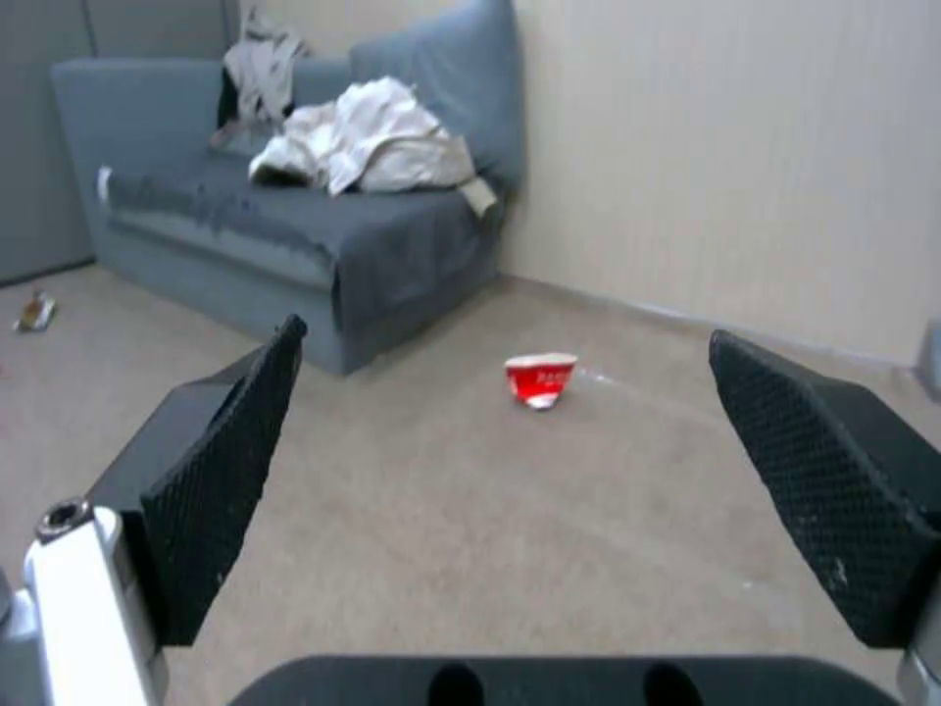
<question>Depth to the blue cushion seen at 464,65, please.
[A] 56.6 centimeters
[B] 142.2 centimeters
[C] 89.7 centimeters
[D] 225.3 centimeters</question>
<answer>[B]</answer>
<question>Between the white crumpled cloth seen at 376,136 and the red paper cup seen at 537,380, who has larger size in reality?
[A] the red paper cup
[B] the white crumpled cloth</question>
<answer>[B]</answer>
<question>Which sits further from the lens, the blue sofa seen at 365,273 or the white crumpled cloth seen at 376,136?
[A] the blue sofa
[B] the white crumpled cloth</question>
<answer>[B]</answer>
